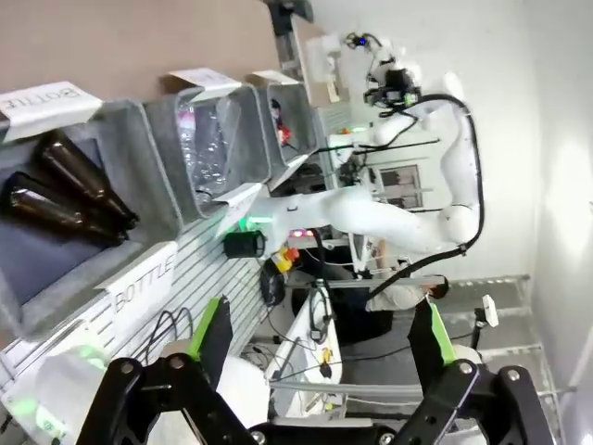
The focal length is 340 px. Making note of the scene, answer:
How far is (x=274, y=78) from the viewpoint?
2.835 feet

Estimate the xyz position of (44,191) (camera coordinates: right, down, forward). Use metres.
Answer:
(-0.312, -0.045, 0.331)

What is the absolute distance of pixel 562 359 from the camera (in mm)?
2169

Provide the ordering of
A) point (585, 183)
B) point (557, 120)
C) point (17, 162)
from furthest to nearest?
1. point (557, 120)
2. point (585, 183)
3. point (17, 162)

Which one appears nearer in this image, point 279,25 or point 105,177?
point 105,177

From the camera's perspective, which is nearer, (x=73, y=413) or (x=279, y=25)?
(x=73, y=413)

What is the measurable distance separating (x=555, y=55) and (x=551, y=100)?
0.447m

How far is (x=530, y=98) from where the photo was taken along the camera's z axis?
8.379 feet

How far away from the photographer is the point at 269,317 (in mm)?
1222

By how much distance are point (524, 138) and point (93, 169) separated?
11.669ft

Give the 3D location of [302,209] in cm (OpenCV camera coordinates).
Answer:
(1.9, -5.4, 103.9)

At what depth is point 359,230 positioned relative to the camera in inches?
37.53

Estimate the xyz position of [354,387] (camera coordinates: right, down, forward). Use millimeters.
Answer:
(147, 404, 778)

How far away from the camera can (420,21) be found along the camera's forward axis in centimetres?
264.5

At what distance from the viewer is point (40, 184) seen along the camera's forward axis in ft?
1.086

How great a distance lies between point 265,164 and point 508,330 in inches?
128.15

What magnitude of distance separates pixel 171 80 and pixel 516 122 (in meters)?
3.296

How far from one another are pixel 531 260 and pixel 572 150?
1.565 metres

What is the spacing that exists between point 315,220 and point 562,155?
265.9 cm

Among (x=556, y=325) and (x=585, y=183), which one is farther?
(x=556, y=325)

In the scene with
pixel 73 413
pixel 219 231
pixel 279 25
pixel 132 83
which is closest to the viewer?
pixel 73 413

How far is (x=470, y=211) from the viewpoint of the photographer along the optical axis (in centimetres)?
82.4

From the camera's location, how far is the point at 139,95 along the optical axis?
0.522 m
